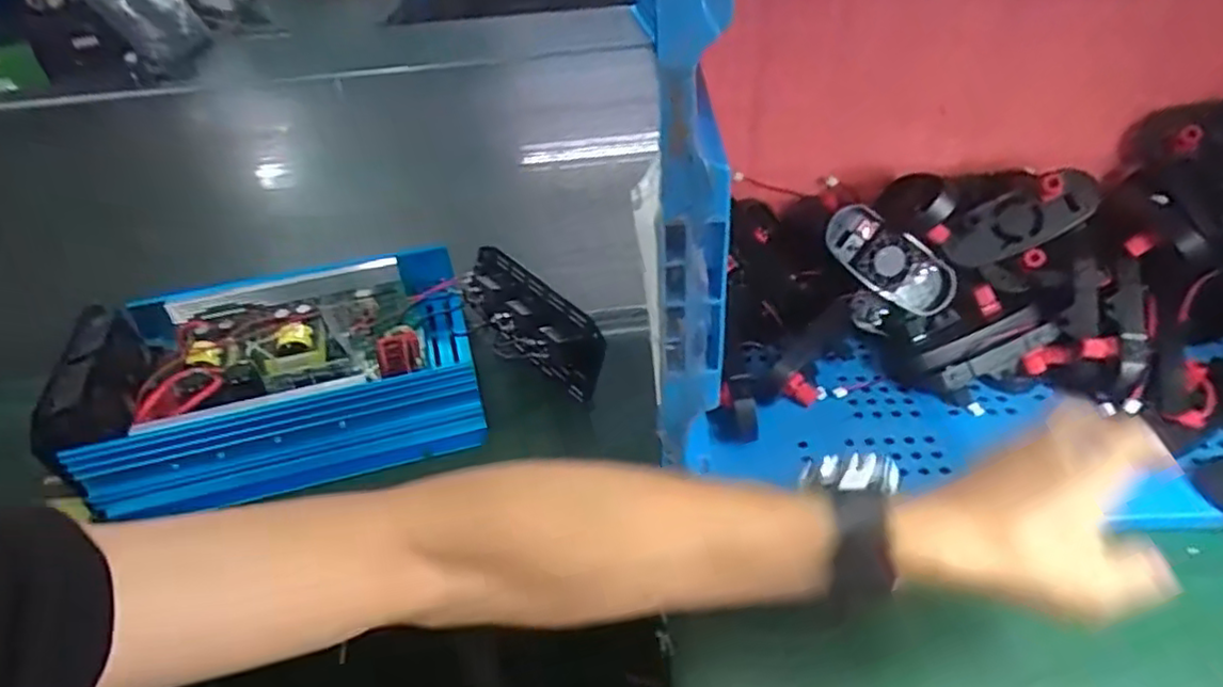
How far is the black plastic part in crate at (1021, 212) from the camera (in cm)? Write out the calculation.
Opposite edges: (948, 257), (1096, 181)
Physical span ≈ 13.2 cm
Apparent span = √((1096 - 948)² + (257 - 181)²) = 166 px
Focal length ≈ 700 px
Distance from the camera = focal length × physical span / apparent span = 700 × 13.2 / 166 = 55.7 cm
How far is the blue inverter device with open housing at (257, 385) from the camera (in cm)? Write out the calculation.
Opposite edges: (31, 428), (471, 351)
Physical span ≈ 37.8 cm
Apparent span = √((471 - 31)² + (428 - 351)²) = 447 px
Distance from the camera = focal length × physical span / apparent span = 700 × 37.8 / 447 = 59.2 cm
